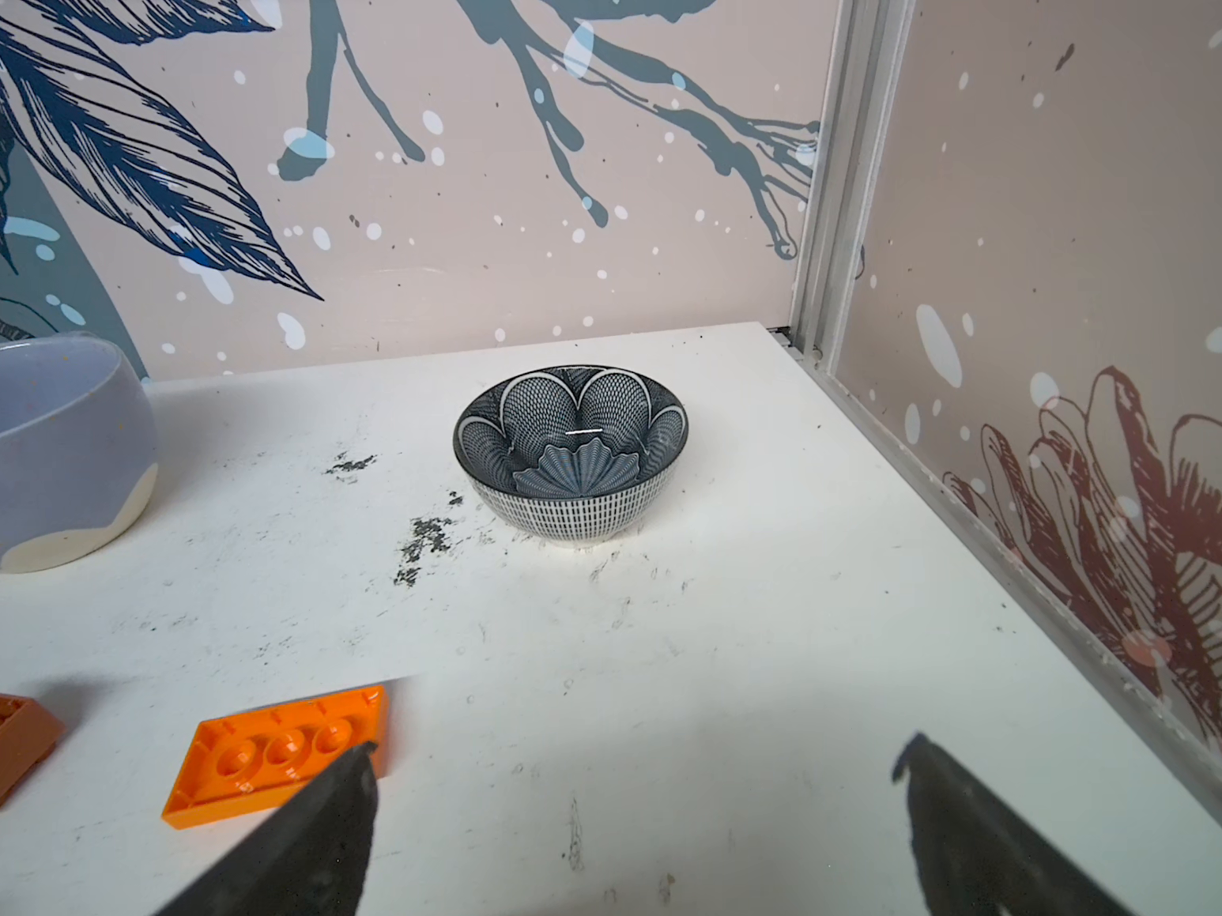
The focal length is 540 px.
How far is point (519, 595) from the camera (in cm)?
25.9
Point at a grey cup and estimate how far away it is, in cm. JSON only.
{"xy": [48, 476], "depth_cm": 23.9}
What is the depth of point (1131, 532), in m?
0.264
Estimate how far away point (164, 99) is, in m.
0.348
